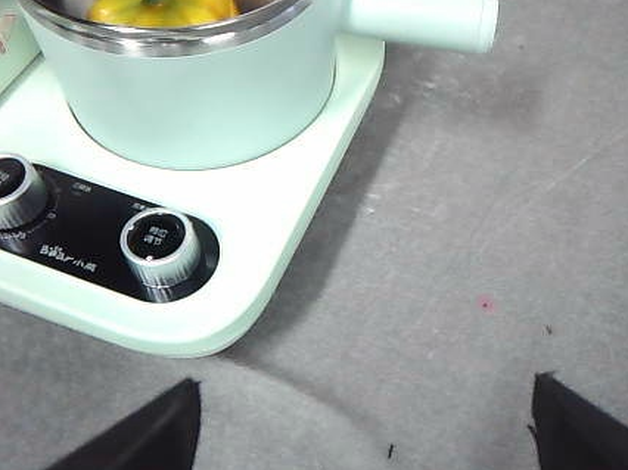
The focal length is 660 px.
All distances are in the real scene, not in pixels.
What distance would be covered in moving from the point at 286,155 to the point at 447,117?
141mm

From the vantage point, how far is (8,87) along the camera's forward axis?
389 mm

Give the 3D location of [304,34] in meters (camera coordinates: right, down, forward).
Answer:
(-0.004, -0.095, 0.316)

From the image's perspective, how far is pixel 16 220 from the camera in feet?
1.088

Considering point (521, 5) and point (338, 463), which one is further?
point (521, 5)

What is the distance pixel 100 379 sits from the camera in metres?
0.353

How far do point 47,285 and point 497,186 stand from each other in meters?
0.263

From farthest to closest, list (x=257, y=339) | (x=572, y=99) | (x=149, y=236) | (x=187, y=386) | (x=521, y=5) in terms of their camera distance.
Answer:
(x=521, y=5), (x=572, y=99), (x=257, y=339), (x=149, y=236), (x=187, y=386)

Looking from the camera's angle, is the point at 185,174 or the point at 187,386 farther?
the point at 185,174

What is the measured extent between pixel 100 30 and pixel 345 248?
0.178 meters

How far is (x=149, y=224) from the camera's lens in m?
0.316

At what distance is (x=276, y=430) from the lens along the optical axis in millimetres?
335

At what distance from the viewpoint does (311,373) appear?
13.81 inches

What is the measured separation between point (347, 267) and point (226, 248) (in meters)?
0.085

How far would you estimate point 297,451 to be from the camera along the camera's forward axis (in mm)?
329

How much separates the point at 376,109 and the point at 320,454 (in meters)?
0.234

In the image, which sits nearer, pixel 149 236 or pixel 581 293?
pixel 149 236

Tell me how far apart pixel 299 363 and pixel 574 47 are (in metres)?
0.315

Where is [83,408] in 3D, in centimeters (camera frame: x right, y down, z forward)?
(-11.5, 8.8, 34.5)

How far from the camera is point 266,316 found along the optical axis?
14.56 inches

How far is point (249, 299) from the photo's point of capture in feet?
1.029

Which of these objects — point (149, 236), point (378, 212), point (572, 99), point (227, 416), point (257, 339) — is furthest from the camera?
point (572, 99)

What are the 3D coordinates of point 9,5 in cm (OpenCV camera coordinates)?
(-16.7, -12.7, 38.2)
